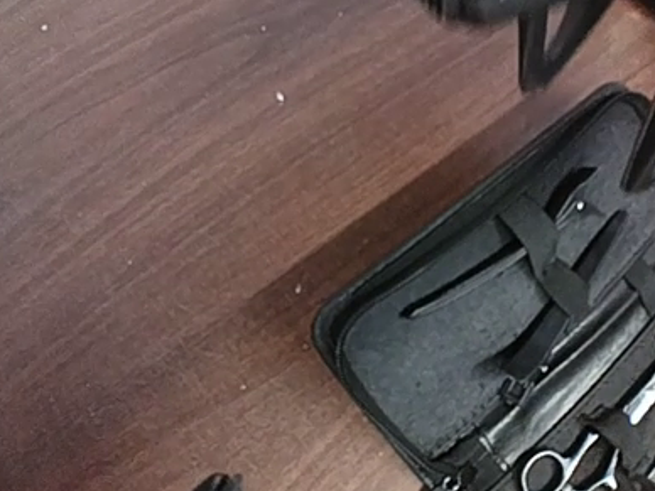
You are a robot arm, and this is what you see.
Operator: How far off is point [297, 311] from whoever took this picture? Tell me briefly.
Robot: The depth is 0.280m.
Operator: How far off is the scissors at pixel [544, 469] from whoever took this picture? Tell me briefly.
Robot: The depth is 0.245m.
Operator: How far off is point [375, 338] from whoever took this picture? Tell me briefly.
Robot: The depth is 0.234m.
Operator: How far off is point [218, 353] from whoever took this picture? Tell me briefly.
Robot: The depth is 0.273m.
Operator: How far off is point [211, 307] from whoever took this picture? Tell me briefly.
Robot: The depth is 0.280m.
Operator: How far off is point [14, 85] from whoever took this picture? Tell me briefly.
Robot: The depth is 0.324m.
